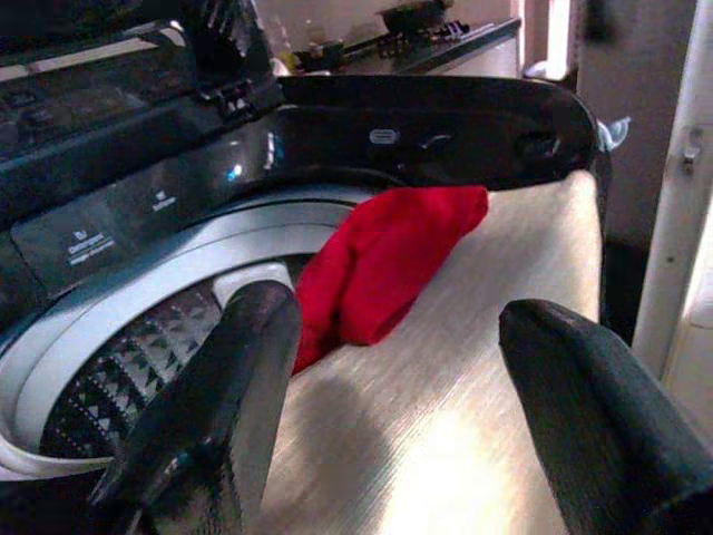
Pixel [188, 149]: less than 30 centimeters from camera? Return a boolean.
False
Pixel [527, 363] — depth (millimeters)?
It's about 92 millimeters away.
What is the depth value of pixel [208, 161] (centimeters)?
The camera is 54.8 centimeters from pixel [208, 161].
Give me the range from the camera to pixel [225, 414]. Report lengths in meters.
It's roughly 0.061 meters from the lens.
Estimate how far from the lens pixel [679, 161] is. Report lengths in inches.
17.0 inches from the camera.
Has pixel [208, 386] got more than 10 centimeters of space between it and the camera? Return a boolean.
False
